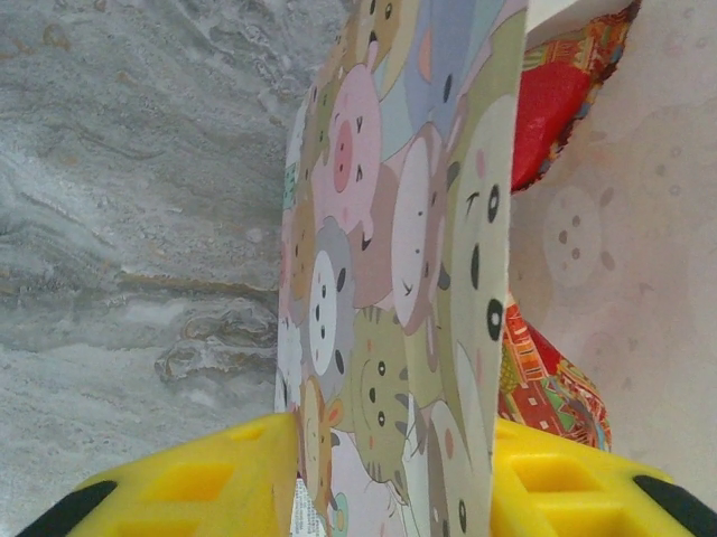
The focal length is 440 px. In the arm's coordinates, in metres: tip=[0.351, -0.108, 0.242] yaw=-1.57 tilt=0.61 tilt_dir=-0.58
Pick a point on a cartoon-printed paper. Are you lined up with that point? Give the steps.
Cartoon-printed paper: at (394, 291)
Where the gripper would land if lowered vertically: (252, 336)
Offset right in the image ≈ 0.009 m
Offset up in the image ≈ 0.030 m
Image right, in the arm's axes = (cos(yaw), sin(yaw)) = (cos(-1.57), sin(-1.57)) = (0.001, -1.000)
Image up, in the arm's axes = (-sin(yaw), cos(yaw)) = (1.000, 0.001)
Move = offset right × image right + offset up × image up = 0.009 × (0.001, -1.000) + 0.030 × (1.000, 0.001) = (0.030, -0.009) m
New position = tip + move = (0.351, -0.108) + (0.030, -0.009) = (0.381, -0.117) m
Distance to move = √(0.030² + (-0.009)²) = 0.031 m
Lined up (within 0.02 m)? 0.031 ≥ 0.02, so no
